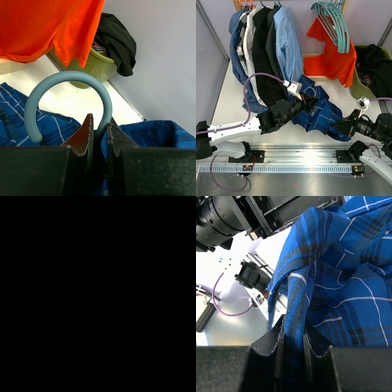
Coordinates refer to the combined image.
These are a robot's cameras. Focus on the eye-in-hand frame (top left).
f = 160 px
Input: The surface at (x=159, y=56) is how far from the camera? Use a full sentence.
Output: The depth of the surface at (x=159, y=56) is 60.1 cm.
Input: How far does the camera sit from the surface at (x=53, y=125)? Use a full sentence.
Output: The camera sees the surface at (x=53, y=125) at a depth of 35.5 cm.
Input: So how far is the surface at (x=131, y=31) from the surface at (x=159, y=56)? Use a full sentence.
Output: The estimated distance from the surface at (x=159, y=56) to the surface at (x=131, y=31) is 15.2 cm.
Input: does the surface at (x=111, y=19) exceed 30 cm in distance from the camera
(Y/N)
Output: Y
